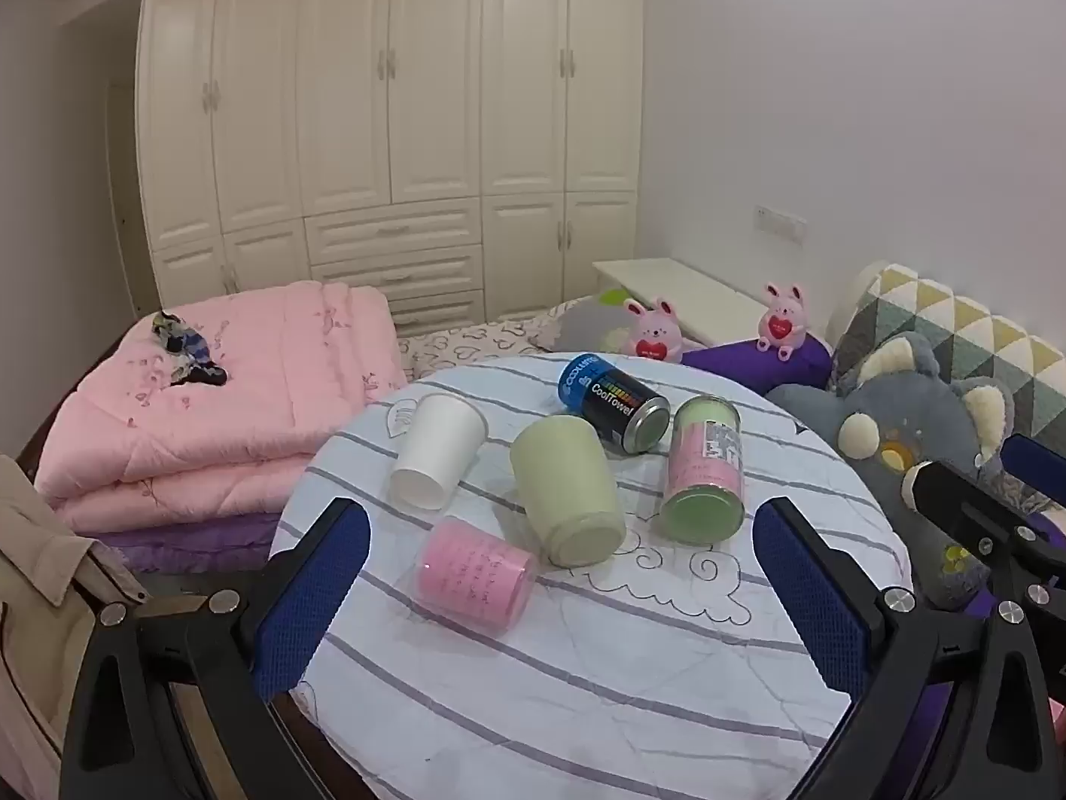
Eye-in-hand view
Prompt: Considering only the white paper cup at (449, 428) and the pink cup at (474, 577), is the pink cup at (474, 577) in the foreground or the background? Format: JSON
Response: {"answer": "the foreground"}

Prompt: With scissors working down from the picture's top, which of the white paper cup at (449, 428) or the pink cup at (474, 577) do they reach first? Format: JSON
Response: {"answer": "the white paper cup"}

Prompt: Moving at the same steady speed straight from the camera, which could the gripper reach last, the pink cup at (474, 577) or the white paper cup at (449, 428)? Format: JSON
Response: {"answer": "the white paper cup"}

